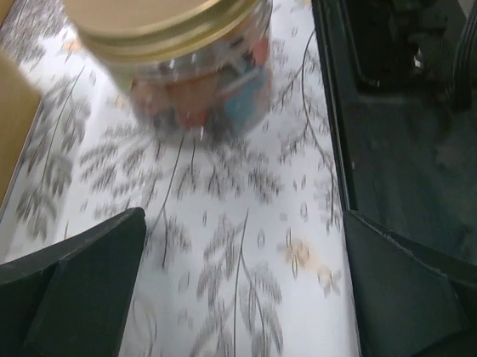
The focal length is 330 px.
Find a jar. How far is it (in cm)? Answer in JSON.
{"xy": [179, 37], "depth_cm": 11.5}
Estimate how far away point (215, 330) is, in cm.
12.9
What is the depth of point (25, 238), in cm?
15.4
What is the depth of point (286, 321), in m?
0.13
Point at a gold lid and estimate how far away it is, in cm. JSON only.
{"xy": [132, 15], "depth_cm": 11.6}
